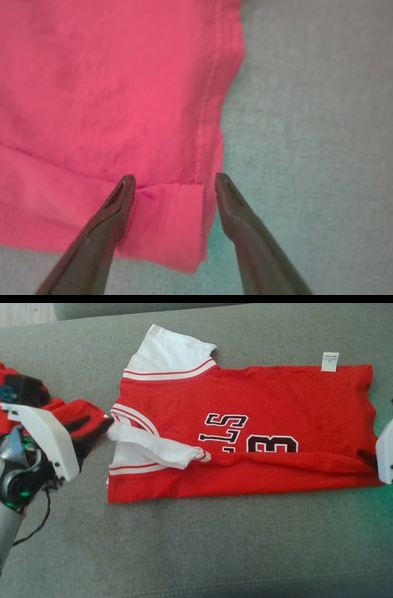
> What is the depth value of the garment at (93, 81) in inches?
4.4 inches
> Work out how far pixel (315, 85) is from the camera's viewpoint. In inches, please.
5.2 inches
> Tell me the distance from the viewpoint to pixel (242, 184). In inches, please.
5.0 inches
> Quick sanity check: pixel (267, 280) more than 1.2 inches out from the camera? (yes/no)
yes
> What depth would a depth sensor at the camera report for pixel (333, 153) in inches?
5.3 inches
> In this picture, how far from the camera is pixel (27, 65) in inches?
4.1 inches
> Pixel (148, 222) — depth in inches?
3.9 inches
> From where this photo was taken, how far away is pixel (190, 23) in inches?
4.2 inches
